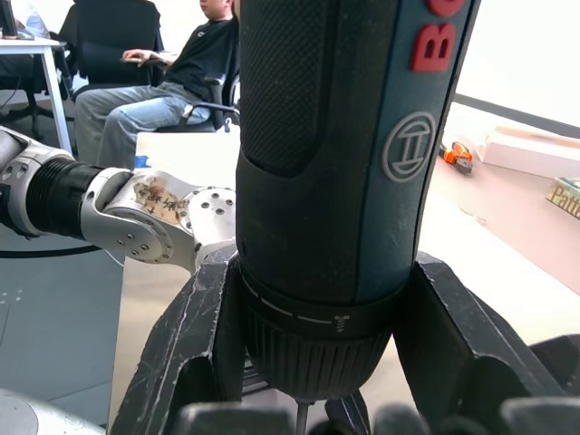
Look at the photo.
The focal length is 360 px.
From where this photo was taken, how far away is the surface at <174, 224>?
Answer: approximately 23 cm
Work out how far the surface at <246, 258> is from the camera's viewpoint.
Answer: approximately 7 cm
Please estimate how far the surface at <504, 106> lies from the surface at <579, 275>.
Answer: approximately 78 cm
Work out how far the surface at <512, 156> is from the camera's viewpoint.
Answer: approximately 61 cm
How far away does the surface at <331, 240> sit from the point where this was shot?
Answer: approximately 6 cm
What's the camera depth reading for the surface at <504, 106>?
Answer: approximately 96 cm
